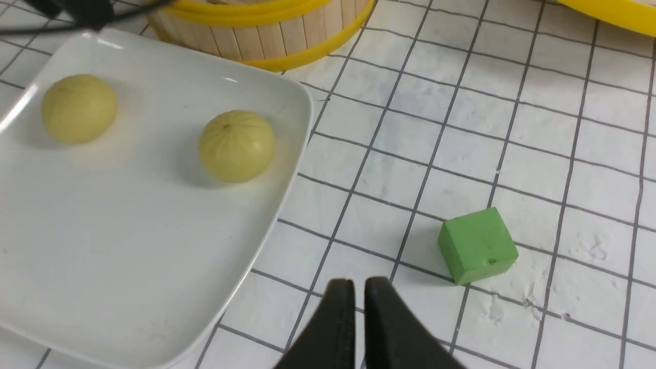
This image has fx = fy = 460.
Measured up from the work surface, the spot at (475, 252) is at 3.5 centimeters.
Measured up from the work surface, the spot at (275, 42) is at 3.4 centimeters.
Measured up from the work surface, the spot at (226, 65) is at 2.2 centimeters.
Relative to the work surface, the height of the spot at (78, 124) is 4.0 centimeters.
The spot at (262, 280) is 0.0 centimeters above the work surface.
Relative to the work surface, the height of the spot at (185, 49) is 2.4 centimeters.
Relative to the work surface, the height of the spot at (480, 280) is 0.0 centimeters.
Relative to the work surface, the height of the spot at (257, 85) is 1.7 centimeters.
